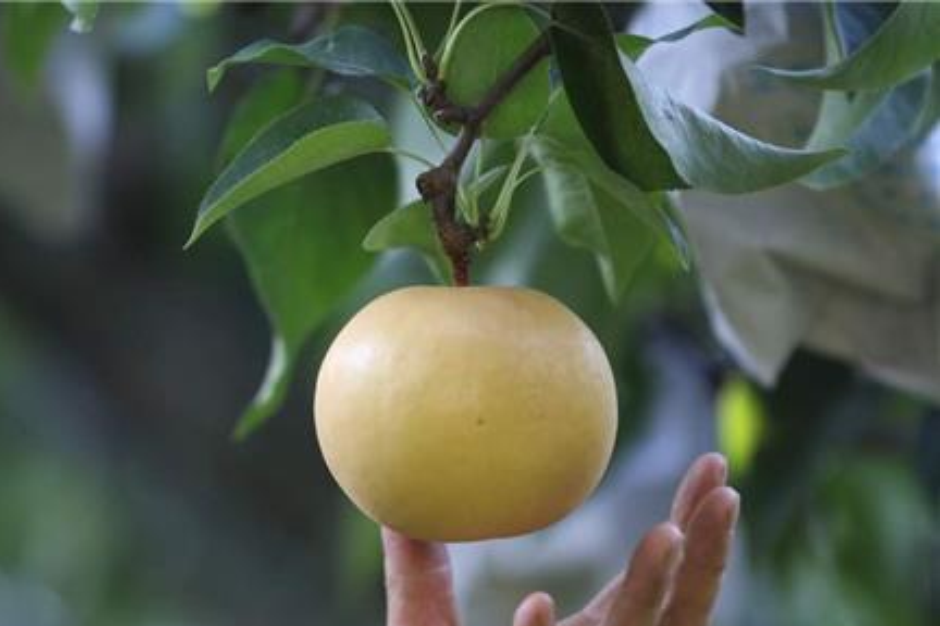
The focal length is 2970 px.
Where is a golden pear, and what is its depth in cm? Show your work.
Position in the image: (466, 411)
Endpoints: (314, 407), (616, 414)
Size in pixels = √((616 − 314)² + (414 − 407)²) = 302 px
Physical size ≈ 8.7 cm
Distance = focal length × physical size ÷ size in pixels = 2970 × 8.7 ÷ 302 = 85.6 cm
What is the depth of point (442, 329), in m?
0.846
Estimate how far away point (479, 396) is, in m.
0.839
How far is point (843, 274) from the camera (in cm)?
116.9
